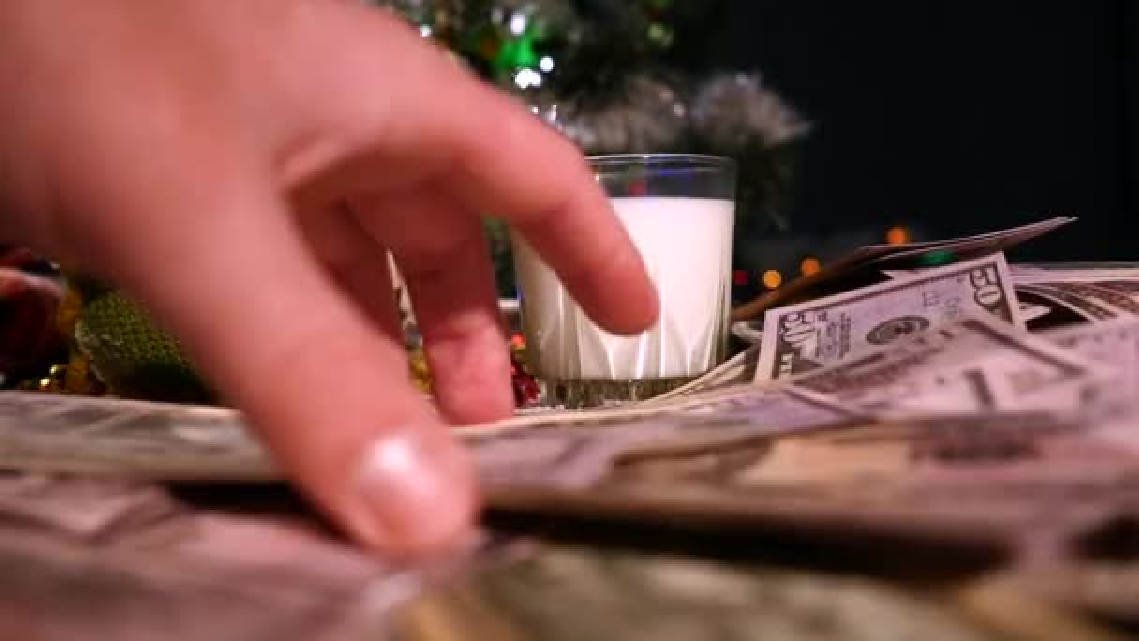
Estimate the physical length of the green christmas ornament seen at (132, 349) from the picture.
7.5 centimeters

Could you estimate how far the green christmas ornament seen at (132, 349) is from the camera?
61.5 centimeters

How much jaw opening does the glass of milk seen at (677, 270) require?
9.6 centimeters

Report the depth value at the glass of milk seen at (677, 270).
62.2 centimeters

